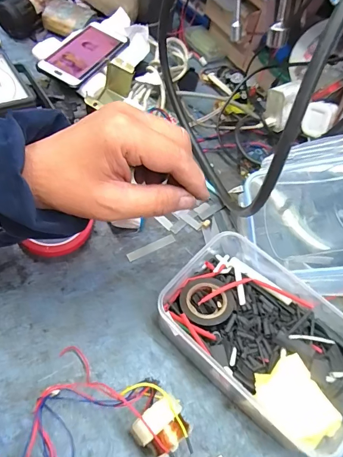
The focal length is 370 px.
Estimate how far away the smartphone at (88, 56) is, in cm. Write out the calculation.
Opposite edges: (37, 66), (128, 39)
True size across the view ≈ 15.2 cm
Size in pixels = sqrt((128 - 37)^2 + (66 - 39)^2) = 95 px
Distance from the camera = focal length * true size / size in pixels = 370 * 15.2 / 95 = 59.2 cm
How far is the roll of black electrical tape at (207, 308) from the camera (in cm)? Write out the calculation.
Opposite edges: (178, 301), (236, 301)
True size across the view ≈ 6.0 cm
Size in pixels = 236 - 178 = 58 px
Distance from the camera = focal length * true size / size in pixels = 370 * 6.0 / 58 = 38.3 cm
